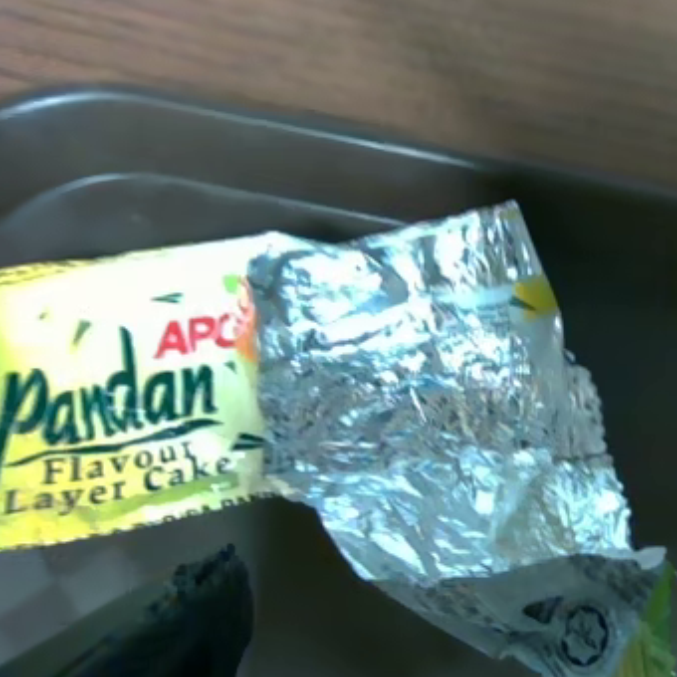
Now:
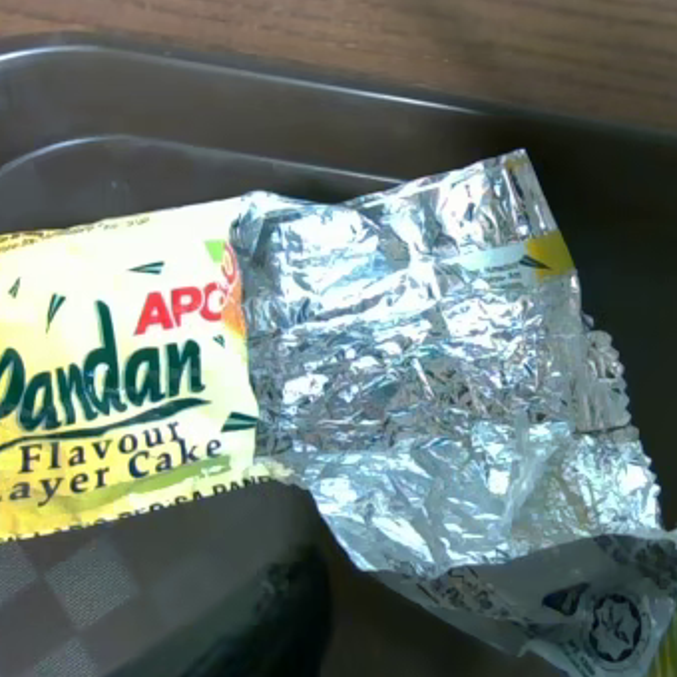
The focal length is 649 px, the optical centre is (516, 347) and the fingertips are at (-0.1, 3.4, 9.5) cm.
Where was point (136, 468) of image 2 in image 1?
[150, 482]
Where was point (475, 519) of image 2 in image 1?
[463, 537]
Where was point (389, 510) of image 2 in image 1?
[386, 527]
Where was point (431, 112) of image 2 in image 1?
[435, 164]
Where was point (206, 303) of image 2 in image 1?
[220, 331]
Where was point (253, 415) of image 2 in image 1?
[260, 435]
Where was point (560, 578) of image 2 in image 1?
[538, 591]
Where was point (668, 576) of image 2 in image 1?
[632, 591]
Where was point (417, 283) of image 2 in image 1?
[414, 318]
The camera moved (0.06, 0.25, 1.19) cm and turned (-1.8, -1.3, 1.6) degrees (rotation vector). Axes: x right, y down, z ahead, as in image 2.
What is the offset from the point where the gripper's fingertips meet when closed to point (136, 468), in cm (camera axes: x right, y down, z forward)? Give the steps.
In image 1: (150, 482)
Lens distortion: small
With the camera's turn undone = (150, 482) rotated by (1.8, 1.3, -1.6) degrees = (175, 469)
Disparity in x = 175 - 136 = 39 px
Pixels from centre = 175 - 516 = -341 px
Depth = (focal length * move right - pixels from centre * move ahead) / disparity = (649 * 0.06 - (-341) * 1.19) / 39 = (38.94 - (-405.79)) / 39 = 444.73 / 39 = 11.4 cm
Right of the camera = (x - centre x) * depth / focal length = (136 - 516) * 11.4 / 649 = -6.7 cm
Down from the camera = (y - centre y) * depth / focal length = (468 - 347) * 11.4 / 649 = 2.1 cm
From the fingertips = (right, down, depth) - fingertips = (-6.7, 2.1, 11.4) - (-0.1, 3.4, 9.5) = (-6.6, -1.3, 1.9) cm
Between the fingers? no
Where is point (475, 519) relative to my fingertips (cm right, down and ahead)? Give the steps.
In image 1: (463, 537)
Lens distortion: small
With the camera's turn undone = (463, 537) rotated by (1.8, 1.3, -1.6) degrees = (483, 516)
Disparity in x = 483 - 475 = 8 px, too small to triangulate
Depth by eye ~ 9.3 cm
Right of the camera = (x - centre x) * depth / focal length = (475 - 516) * 9.3 / 649 = -0.6 cm
Down from the camera = (y - centre y) * depth / focal length = (519 - 347) * 9.3 / 649 = 2.5 cm
From the fingertips = (right, down, depth) - fingertips = (-0.6, 2.5, 9.3) - (-0.1, 3.4, 9.5) = (-0.5, -0.9, -0.2) cm
Between the fingers? yes
